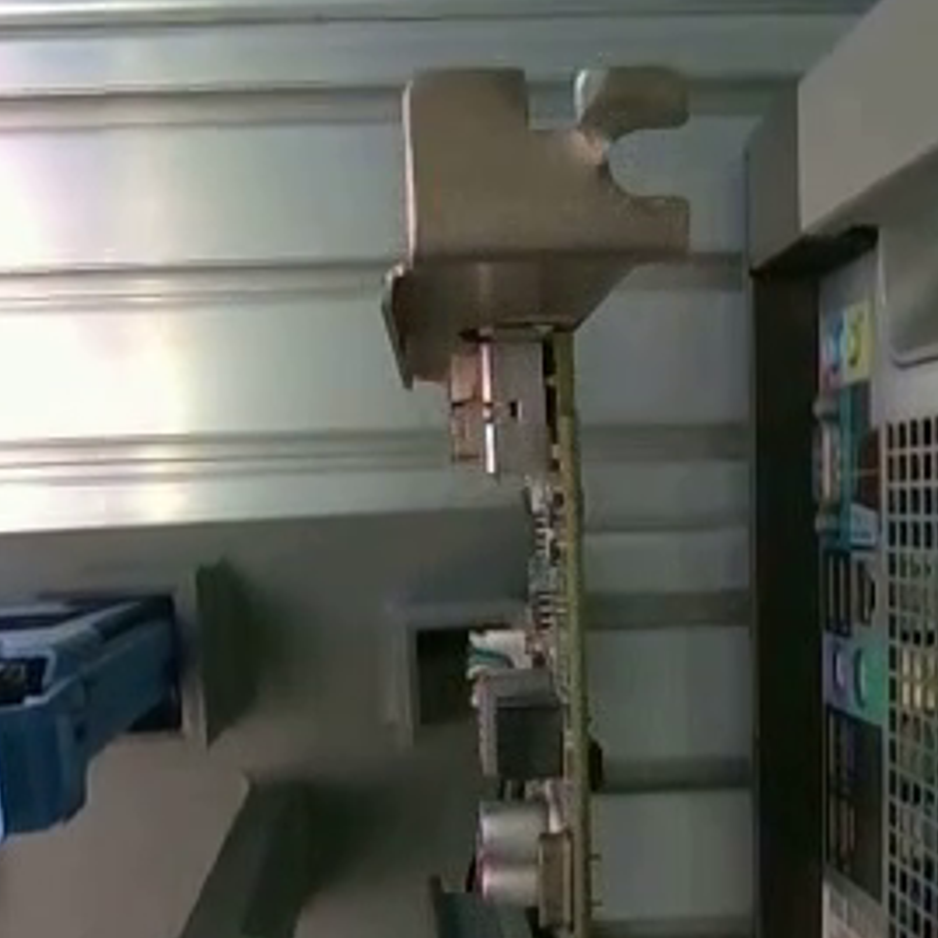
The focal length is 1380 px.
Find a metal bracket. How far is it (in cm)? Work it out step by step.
Location: (523, 218)
Endpoints: (406, 227), (686, 222)
Apparent span = sqrt((686 - 406)**2 + (227 - 222)**2) = 280 px
Real span ~ 2.6 cm
Depth = focal length * real span / apparent span = 1380 * 2.6 / 280 = 12.8 cm
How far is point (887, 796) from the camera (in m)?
0.28
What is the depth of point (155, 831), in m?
0.33
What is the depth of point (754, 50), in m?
0.32
